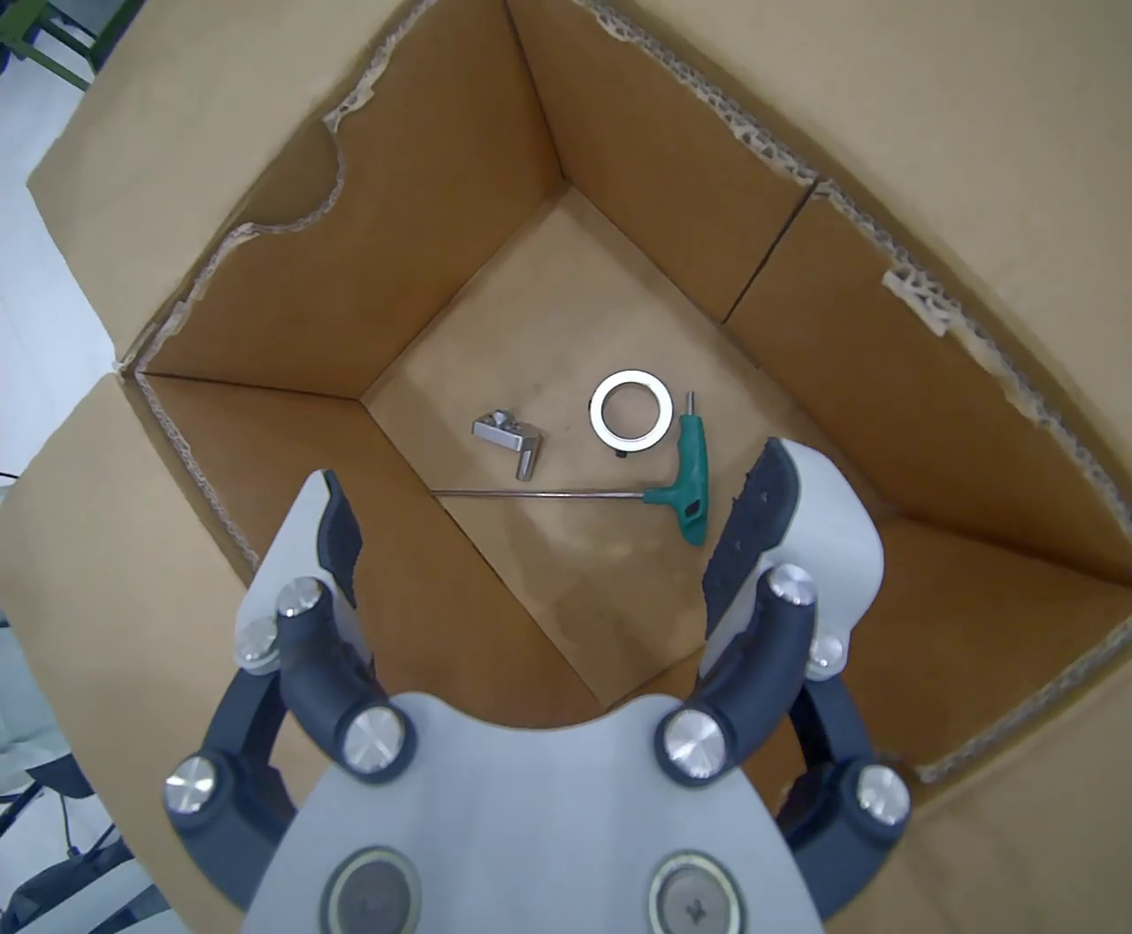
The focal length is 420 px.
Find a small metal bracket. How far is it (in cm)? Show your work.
Position in the image: (497, 426)
Edge pixels: (487, 413), (535, 461)
Span in pixels = √((535 − 487)² + (461 − 413)²) = 68 px
Real span ≈ 4.6 cm
Distance = focal length × real span ÷ span in pixels = 420 × 4.6 ÷ 68 = 28.4 cm
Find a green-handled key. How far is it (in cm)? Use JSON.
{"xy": [685, 494], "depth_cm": 25.0}
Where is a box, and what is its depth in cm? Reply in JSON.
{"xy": [434, 222], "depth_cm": 23.1}
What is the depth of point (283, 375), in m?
0.243
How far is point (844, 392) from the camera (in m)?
0.179
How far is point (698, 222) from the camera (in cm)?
18.5
